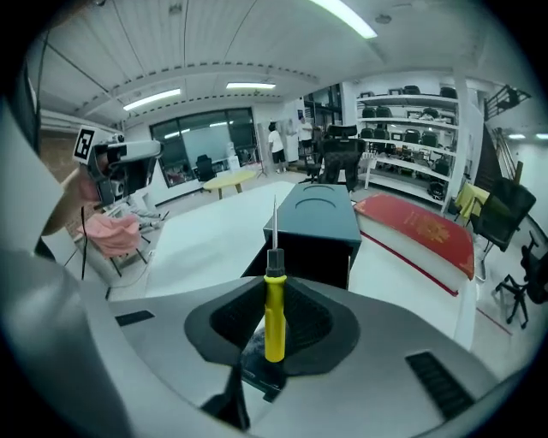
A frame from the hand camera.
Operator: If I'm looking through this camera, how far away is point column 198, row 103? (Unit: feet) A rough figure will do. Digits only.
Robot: 10
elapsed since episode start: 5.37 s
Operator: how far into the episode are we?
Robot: 5.37 s
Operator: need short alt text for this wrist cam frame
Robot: A gripper holds a yellow-handled screwdriver over a white table with a dark box and a red book in a workshop-like room.
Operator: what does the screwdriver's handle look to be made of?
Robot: Yellow and black plastic
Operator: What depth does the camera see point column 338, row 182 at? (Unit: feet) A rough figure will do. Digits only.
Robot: 5
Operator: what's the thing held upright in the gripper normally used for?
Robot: It's normally used for turning screws.
